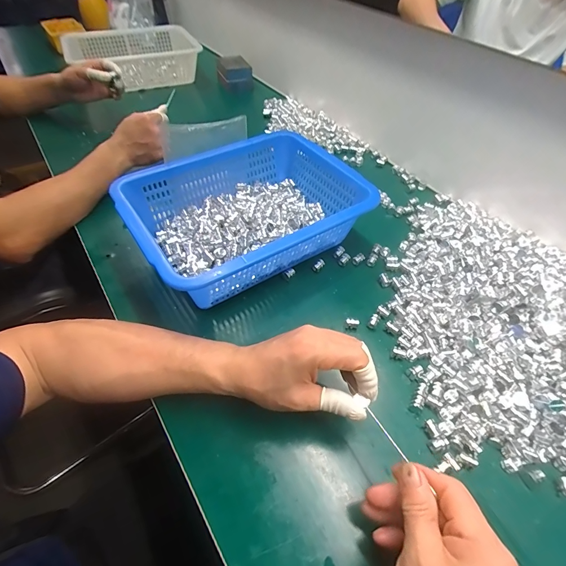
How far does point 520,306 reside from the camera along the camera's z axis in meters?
0.393

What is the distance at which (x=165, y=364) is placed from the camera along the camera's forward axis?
31.7 cm

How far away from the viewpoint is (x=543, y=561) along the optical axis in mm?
284

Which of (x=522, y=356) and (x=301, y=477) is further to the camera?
(x=522, y=356)

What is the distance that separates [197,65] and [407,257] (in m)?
0.743

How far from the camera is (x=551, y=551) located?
0.948ft

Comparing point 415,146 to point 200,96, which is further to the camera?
point 200,96

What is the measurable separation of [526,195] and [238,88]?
0.713 metres

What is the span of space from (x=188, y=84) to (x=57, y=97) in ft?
1.058

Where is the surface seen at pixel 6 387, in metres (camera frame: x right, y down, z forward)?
(-0.236, 0.089, 0.291)

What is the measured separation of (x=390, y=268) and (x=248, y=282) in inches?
8.22

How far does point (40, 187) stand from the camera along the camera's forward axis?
49.1 cm

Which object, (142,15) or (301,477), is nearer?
(301,477)

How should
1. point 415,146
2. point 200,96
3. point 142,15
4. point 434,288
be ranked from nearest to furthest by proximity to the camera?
point 434,288 → point 415,146 → point 200,96 → point 142,15

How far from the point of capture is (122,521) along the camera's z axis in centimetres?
51.1

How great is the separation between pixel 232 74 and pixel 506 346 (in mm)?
855

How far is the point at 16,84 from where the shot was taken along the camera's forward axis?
0.678m

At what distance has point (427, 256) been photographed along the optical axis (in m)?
0.498

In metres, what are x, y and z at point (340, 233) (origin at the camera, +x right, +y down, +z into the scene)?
(0.081, -0.071, 0.482)

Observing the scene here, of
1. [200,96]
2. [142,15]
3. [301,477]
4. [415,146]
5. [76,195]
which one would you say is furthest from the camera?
[142,15]

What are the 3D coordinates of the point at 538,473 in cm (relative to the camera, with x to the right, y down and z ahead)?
(24.2, 18.0, 32.1)

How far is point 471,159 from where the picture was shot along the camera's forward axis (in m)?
0.599

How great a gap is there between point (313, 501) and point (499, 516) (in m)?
0.169
